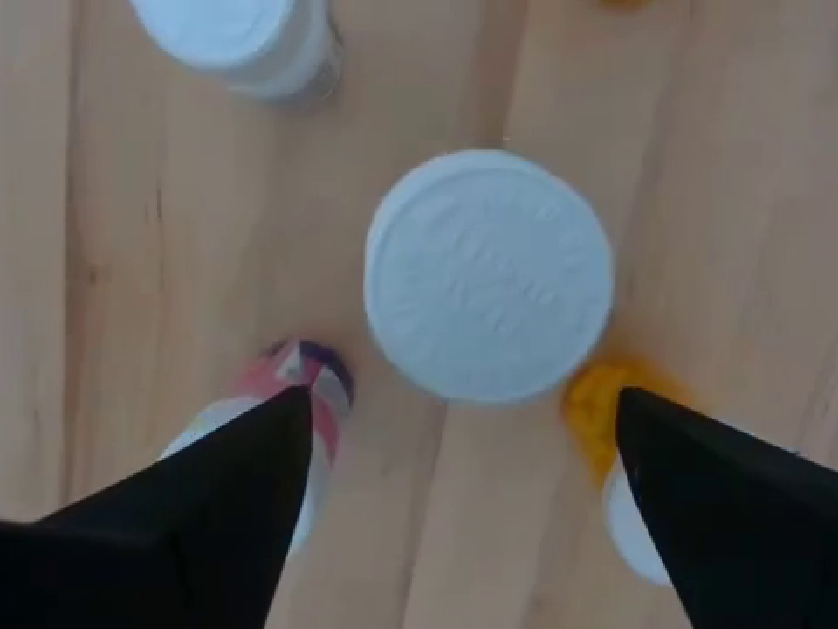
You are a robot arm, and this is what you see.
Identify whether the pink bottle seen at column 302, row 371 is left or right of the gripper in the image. For the pink bottle seen at column 302, row 371, it's left.
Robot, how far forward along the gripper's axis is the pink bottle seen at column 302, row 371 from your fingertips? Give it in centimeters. The pink bottle seen at column 302, row 371 is 6.3 cm ahead.
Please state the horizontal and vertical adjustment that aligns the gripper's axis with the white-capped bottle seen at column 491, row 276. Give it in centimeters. Move 0.3 cm right and 2.7 cm up.
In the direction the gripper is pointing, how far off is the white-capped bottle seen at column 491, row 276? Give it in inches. About 0.2 in.
